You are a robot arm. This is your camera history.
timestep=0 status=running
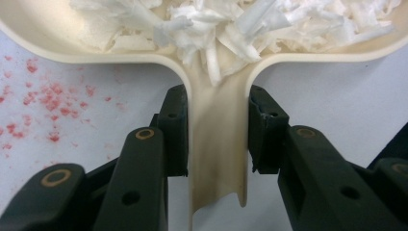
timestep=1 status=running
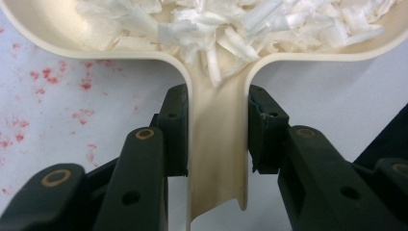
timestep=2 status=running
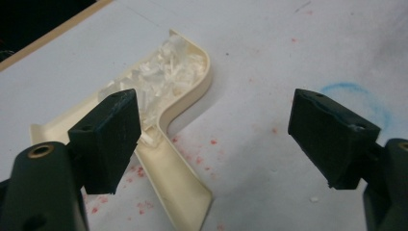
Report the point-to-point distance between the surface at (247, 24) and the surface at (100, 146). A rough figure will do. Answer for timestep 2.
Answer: Approximately 211 millimetres.
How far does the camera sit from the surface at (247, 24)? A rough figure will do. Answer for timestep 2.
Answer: The camera is 230 millimetres from the surface at (247, 24).
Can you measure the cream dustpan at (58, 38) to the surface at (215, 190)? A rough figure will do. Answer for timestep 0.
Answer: Roughly 98 millimetres.
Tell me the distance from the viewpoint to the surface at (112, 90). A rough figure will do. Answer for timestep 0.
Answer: Its depth is about 105 millimetres.
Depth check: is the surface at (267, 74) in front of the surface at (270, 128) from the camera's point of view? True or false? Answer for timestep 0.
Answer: false
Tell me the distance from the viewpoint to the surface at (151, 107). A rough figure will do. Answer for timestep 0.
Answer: Roughly 107 millimetres.
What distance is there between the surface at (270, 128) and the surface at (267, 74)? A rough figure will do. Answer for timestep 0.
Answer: I'd say 45 millimetres.
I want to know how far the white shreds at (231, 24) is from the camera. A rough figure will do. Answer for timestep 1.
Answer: I'd say 85 millimetres.
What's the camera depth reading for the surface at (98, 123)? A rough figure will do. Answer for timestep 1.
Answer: It's 121 millimetres away.
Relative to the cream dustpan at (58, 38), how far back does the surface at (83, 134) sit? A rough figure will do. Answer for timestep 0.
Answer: The surface at (83, 134) is 25 millimetres farther back.
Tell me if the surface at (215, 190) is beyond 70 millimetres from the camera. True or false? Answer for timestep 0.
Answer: true
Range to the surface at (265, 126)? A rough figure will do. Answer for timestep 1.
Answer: Roughly 68 millimetres.
